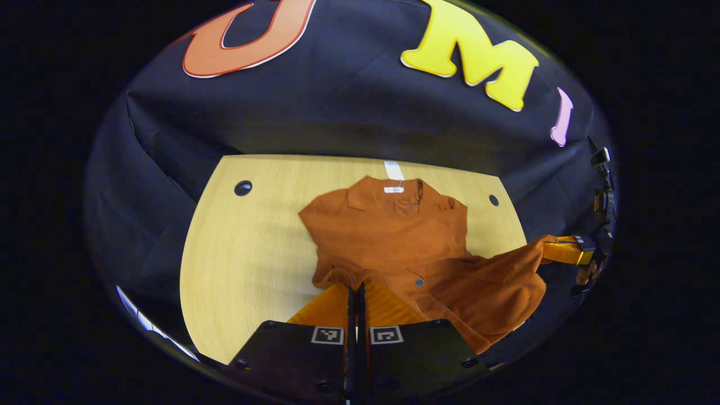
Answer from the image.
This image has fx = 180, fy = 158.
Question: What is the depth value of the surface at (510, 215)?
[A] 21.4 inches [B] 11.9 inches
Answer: [A] 21.4 inches

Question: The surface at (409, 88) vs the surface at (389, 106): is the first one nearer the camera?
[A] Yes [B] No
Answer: [A] Yes

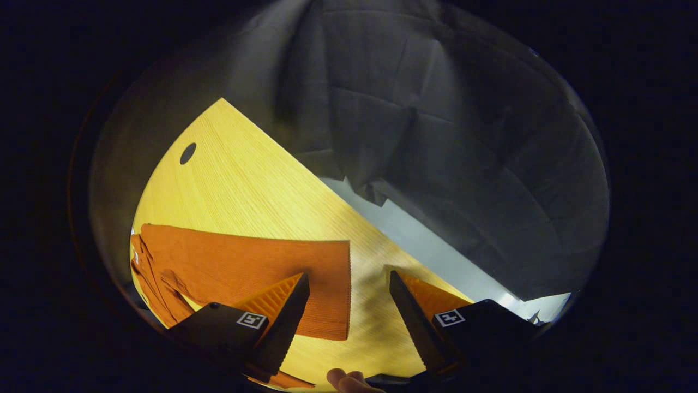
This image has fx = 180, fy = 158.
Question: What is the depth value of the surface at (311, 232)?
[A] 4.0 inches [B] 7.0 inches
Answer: [B] 7.0 inches

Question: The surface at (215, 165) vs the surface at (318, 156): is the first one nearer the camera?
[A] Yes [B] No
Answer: [A] Yes

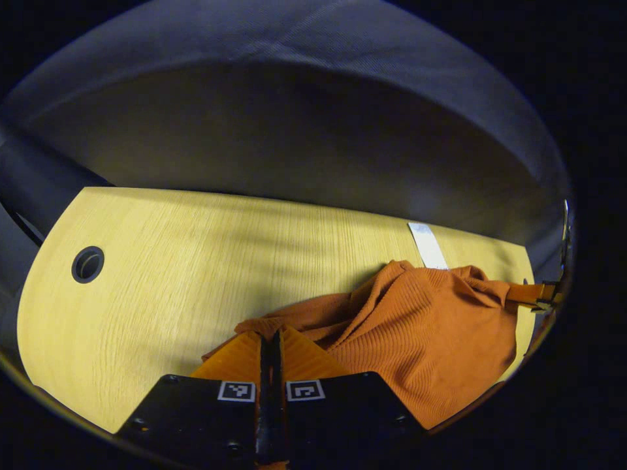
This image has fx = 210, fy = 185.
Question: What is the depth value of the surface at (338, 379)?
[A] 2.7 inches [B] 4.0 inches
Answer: [A] 2.7 inches

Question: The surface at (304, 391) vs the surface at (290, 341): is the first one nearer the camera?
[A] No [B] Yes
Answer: [B] Yes

